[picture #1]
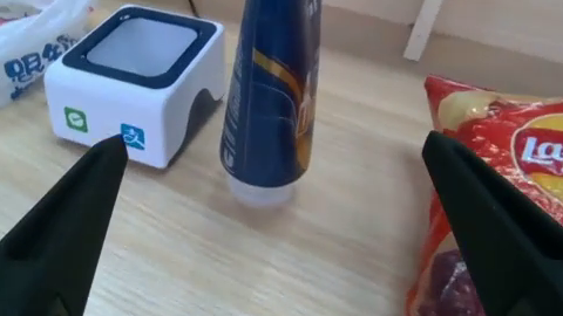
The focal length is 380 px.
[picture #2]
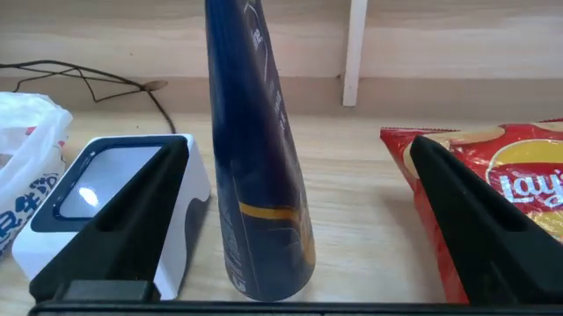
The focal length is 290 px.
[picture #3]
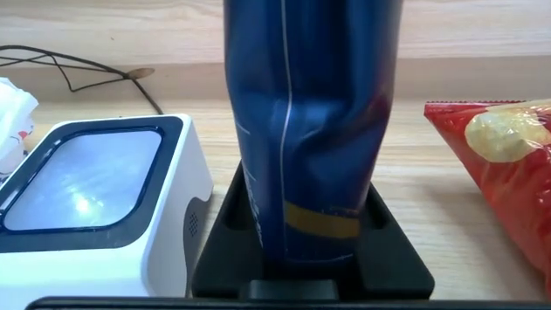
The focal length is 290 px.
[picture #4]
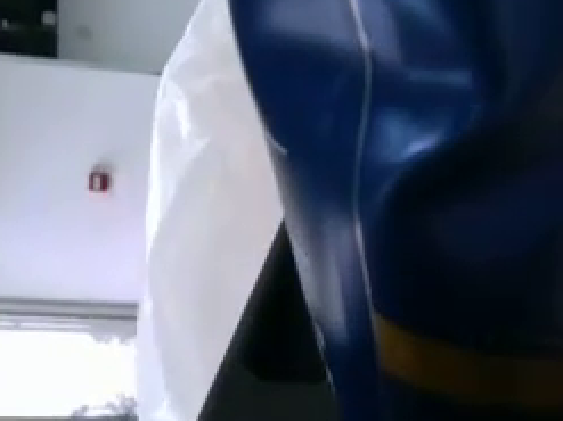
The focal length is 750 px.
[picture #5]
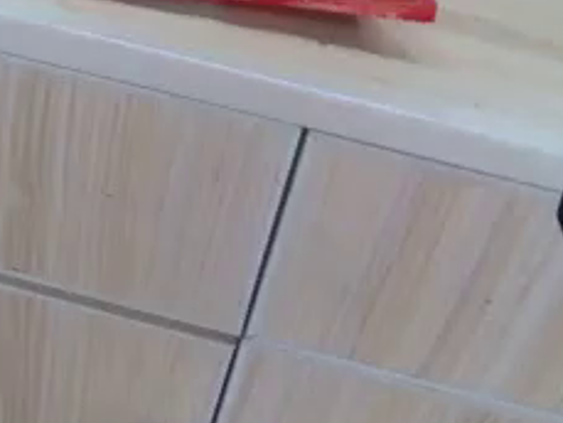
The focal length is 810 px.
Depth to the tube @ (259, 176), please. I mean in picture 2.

103 mm

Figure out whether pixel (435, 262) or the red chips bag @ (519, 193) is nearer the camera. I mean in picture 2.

the red chips bag @ (519, 193)

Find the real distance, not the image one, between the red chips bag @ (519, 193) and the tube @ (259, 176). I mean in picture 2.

158 mm

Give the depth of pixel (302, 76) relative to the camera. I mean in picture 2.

498 mm

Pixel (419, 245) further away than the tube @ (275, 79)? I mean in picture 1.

yes

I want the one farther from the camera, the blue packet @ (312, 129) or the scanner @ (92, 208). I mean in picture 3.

the scanner

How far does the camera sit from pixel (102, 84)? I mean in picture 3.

434 mm

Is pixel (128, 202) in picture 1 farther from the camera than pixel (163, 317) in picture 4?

yes

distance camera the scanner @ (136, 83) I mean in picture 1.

248 mm

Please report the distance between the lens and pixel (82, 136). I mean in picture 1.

268 mm

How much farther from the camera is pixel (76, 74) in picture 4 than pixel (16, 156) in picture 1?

3071 mm

